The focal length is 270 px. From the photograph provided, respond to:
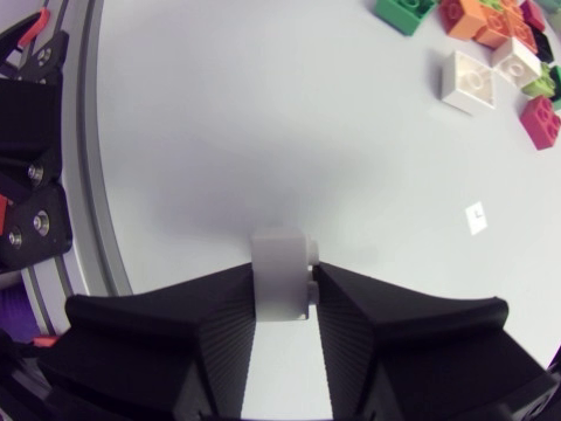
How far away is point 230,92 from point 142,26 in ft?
0.357

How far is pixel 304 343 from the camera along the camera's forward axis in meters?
0.142

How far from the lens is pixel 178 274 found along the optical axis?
0.480ft

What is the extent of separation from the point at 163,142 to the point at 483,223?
20.9cm

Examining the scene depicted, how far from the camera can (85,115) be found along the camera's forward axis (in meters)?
0.137

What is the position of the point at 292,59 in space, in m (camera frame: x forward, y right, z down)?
(0.143, 0.007, -0.092)

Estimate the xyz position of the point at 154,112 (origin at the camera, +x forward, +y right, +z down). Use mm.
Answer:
(148, -81, -61)

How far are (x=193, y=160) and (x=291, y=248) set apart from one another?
0.299 ft

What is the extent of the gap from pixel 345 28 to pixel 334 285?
160 millimetres

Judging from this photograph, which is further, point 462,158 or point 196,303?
point 462,158

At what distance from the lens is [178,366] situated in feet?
0.129

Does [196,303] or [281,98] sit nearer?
[196,303]

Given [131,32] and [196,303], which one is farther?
[131,32]

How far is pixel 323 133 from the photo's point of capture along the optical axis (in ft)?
0.466

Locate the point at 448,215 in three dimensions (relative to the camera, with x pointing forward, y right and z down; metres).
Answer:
(0.137, 0.100, 0.004)

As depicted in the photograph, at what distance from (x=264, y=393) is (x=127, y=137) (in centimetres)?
18.8

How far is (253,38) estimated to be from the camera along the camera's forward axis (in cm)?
14.5

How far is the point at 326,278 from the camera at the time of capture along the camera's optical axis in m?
0.080

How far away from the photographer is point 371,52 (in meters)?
0.140

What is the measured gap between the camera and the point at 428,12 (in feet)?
0.381
